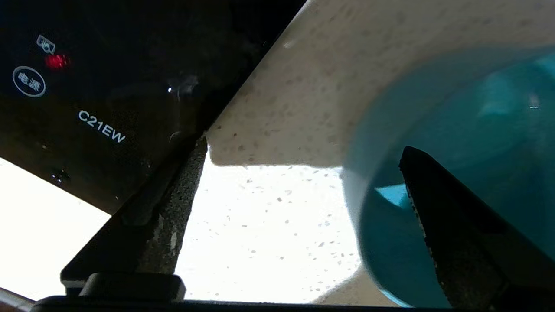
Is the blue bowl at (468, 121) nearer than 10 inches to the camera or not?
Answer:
Yes
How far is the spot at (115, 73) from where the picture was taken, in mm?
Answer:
It's about 113 millimeters away.
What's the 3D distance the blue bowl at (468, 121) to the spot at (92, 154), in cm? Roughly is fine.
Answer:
Just about 18 centimeters.
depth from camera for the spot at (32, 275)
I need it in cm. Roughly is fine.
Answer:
It's about 17 centimeters away.
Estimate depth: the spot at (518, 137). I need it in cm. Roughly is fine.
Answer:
That's 14 centimeters.
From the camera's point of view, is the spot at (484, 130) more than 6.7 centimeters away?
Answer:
Yes
